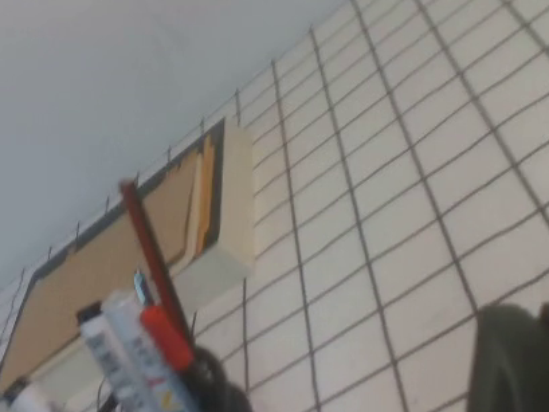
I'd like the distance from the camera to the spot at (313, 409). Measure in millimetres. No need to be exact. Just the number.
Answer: 418
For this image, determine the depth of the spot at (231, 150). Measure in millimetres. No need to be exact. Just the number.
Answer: 644
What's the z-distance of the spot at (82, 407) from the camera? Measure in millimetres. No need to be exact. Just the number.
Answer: 596
